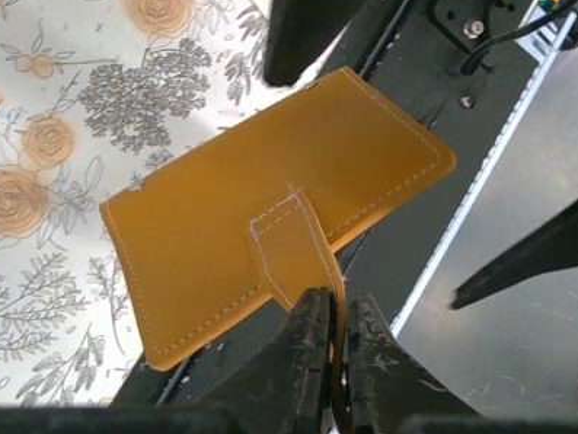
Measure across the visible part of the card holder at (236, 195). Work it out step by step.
True span ≈ 10.4 cm
Edges: (128, 290), (405, 112)
Apparent span = √((405 - 128)² + (290 - 112)²) = 329 px
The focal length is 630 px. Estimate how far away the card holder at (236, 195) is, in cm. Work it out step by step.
Depth = focal length · true span / apparent span = 630 · 10.4 / 329 = 19.9 cm
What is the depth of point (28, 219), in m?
0.36
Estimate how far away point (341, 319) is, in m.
0.12
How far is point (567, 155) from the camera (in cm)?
53.4
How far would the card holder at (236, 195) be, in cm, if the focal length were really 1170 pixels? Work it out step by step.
Depth = focal length · true span / apparent span = 1170 · 10.4 / 329 = 37.0 cm
